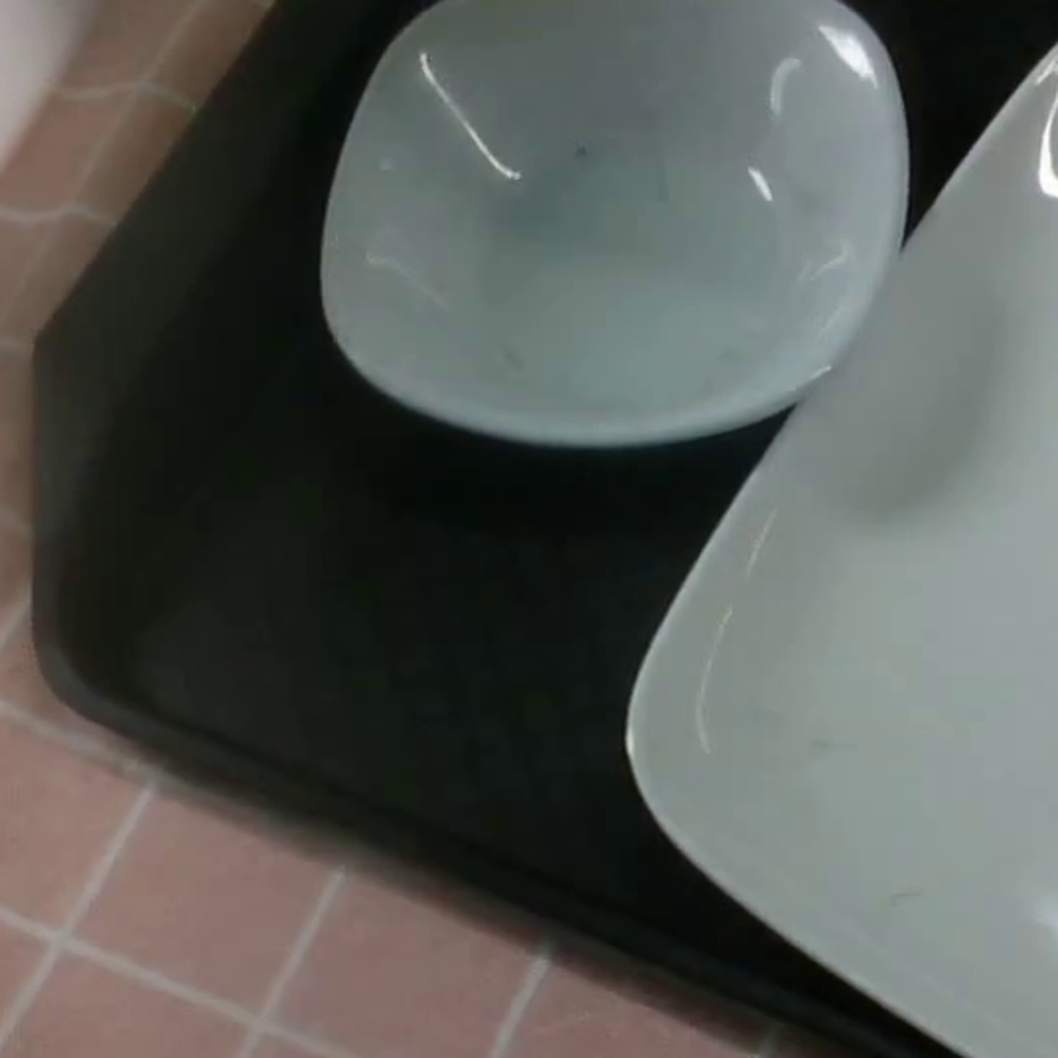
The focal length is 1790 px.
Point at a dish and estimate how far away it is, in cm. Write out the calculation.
Location: (610, 200)
Edge pixels: (326, 215), (905, 215)
Apparent size = 905 - 326 = 579 px
Actual size ≈ 12.9 cm
Depth = focal length * actual size / apparent size = 1790 * 12.9 / 579 = 39.9 cm
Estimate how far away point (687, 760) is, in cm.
34.9
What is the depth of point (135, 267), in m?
0.40
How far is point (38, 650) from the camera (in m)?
0.39
